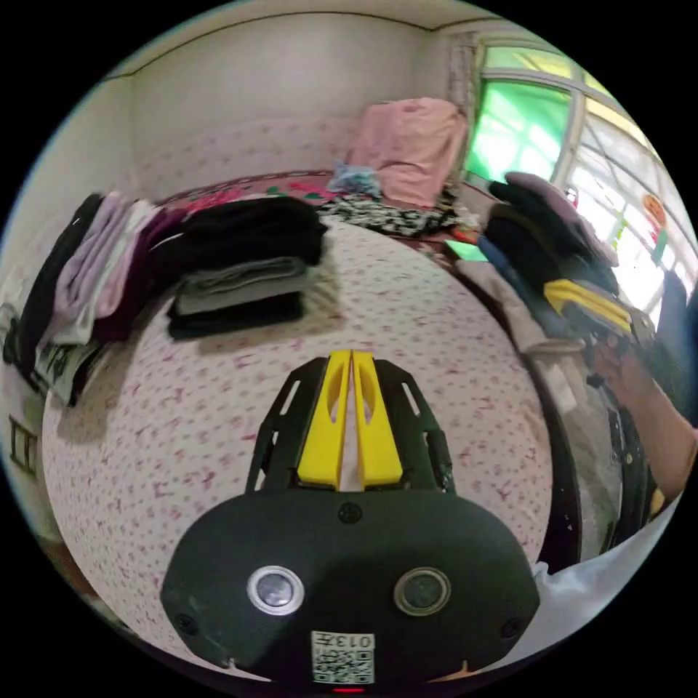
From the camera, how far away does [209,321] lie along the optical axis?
5.69 inches
